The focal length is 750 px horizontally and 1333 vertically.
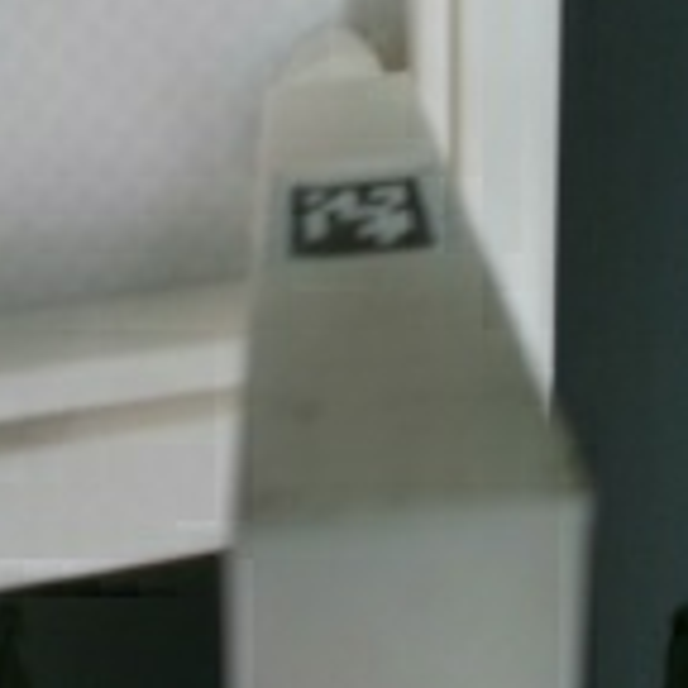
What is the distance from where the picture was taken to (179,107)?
0.190m

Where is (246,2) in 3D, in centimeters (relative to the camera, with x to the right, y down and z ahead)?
(-2.5, -4.8, 18.6)

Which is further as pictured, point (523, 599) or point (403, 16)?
point (403, 16)

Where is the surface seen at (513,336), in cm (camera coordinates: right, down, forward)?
(1.9, 0.0, 8.5)

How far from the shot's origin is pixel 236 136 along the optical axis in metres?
0.193

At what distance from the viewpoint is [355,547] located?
6.6 cm

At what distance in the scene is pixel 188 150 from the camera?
0.633ft

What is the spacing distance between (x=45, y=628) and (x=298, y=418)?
174 millimetres

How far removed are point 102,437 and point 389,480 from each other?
12.8 cm

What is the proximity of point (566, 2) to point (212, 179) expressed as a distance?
94mm

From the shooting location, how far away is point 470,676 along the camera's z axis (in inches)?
2.73

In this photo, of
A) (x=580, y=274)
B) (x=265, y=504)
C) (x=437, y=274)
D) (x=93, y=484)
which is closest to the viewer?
(x=265, y=504)

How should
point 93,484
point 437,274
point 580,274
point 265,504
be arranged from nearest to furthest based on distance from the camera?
point 265,504
point 437,274
point 93,484
point 580,274

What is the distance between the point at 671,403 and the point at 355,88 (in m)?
0.116

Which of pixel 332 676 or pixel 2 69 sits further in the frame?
pixel 2 69

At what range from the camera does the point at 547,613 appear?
6.8cm

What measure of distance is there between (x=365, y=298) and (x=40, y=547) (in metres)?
0.123

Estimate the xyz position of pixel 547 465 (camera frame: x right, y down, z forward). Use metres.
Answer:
(0.018, 0.006, 0.069)

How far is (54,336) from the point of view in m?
0.188

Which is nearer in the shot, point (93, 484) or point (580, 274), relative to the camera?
point (93, 484)

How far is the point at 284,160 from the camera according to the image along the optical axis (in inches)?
5.10

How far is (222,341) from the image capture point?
0.179 meters

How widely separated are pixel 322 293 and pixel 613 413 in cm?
14.9
